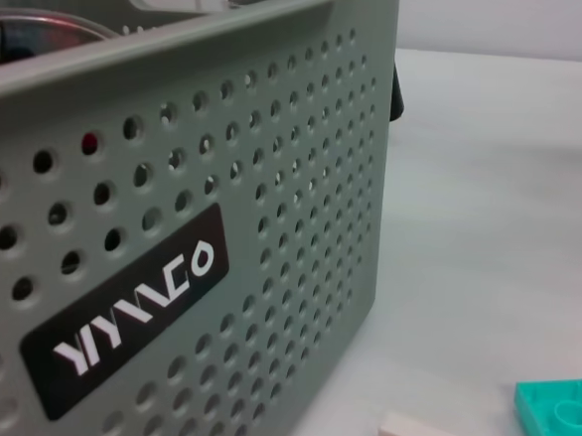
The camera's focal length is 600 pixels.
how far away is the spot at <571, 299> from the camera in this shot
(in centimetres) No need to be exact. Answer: About 30 centimetres
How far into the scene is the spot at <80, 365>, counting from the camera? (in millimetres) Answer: About 120 millimetres
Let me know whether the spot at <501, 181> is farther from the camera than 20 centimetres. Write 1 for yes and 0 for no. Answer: 1
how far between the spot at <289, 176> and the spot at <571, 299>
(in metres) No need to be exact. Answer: About 0.19 metres
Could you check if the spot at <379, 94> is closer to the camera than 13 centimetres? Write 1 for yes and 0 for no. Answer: 0
